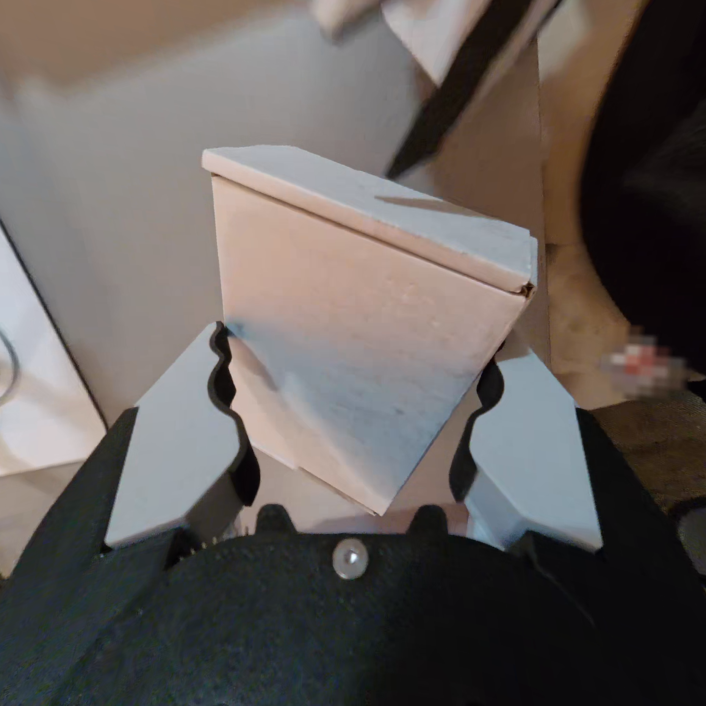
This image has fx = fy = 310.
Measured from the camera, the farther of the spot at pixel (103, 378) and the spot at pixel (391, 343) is the spot at pixel (103, 378).
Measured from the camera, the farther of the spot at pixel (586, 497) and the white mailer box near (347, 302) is the white mailer box near (347, 302).
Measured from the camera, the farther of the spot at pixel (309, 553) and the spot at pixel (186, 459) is the spot at pixel (186, 459).
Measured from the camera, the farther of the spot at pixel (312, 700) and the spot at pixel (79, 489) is the spot at pixel (79, 489).
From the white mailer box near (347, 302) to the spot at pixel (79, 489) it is 8.1 cm.
